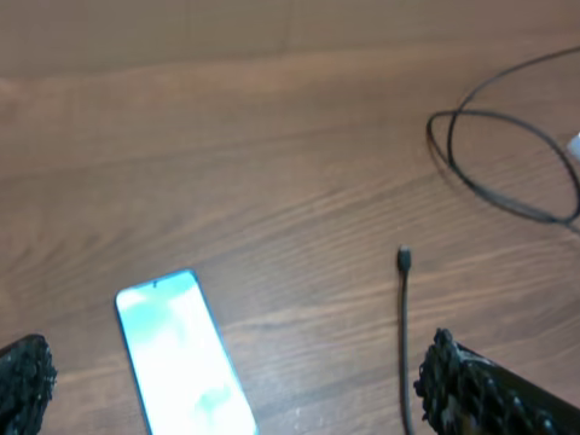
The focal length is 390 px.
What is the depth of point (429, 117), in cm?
54.5
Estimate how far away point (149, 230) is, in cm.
39.7
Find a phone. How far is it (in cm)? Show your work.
Location: (192, 398)
Endpoints: (135, 380), (223, 350)
Apparent size = √((223 − 135)² + (380 − 350)²) = 93 px
True size ≈ 7.5 cm
Distance = focal length × true size / apparent size = 390 × 7.5 / 93 = 31.5 cm
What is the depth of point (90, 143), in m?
0.450
